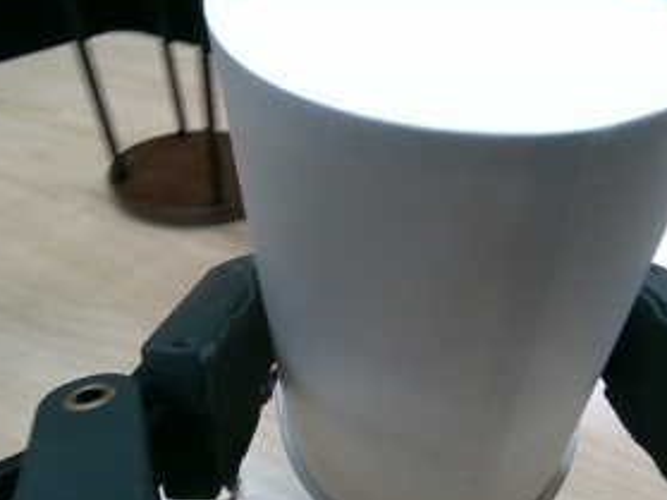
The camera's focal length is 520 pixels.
### Give me the difference in range between the spot at 347,400 and the cup near 460,214, the first being farther. Measure in centimeters.
2.4

### Please tell me the depth of the spot at 309,395 as seen from the camera. Measure in centimeters.
7.5

### The spot at 527,383: more than 10 centimeters from the lens or not? Return a boolean.
False

### what depth is the spot at 333,132 at
Measure in centimeters.
4.5

### Would the spot at 182,443 be farther from the viewpoint than the spot at 15,22? Return a boolean.
False

### What's the z-distance of the spot at 295,415 from the camera? Measure in centimeters.
8.4

### Calculate the distance from the spot at 15,22 to the cup near 460,214. Measure in centimeters.
141.3

### If I drew a straight line from the spot at 333,132 to the spot at 347,400, how long would it be? Measure in centimeters.
3.8

